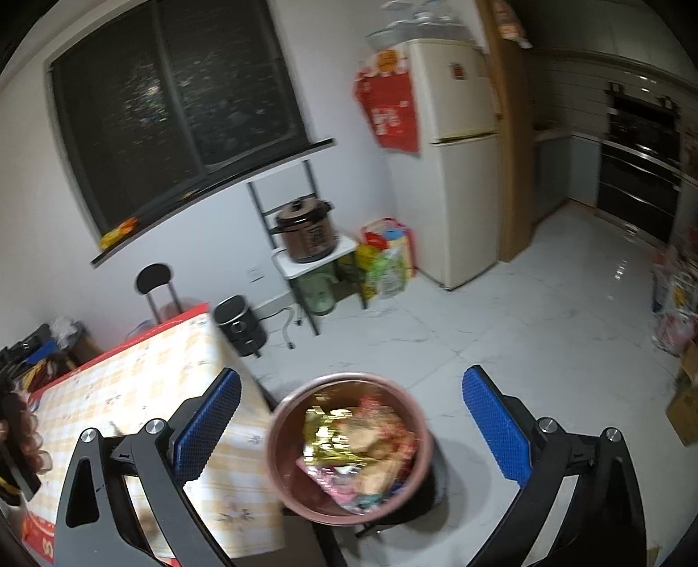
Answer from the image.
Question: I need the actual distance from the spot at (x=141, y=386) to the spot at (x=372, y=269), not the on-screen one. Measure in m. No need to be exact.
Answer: 1.3 metres.

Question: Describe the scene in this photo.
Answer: A gripper with blue pads is held out in a home dining area, over a container of colorful packets beside a covered table. A cooker sits on a chair by the wall under a dark window, with a pale refrigerator nearby. A kitchen with a black oven or stove unit can be seen at the upper right.

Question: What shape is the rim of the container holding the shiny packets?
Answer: The rim of the container is round.

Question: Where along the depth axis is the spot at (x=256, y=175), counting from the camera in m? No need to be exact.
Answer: 1.4 metres.

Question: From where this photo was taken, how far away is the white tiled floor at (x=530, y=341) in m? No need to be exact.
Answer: 1.1 metres.

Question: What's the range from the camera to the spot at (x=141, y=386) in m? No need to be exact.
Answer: 0.5 metres.

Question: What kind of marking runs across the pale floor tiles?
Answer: Grey, marble-like veining

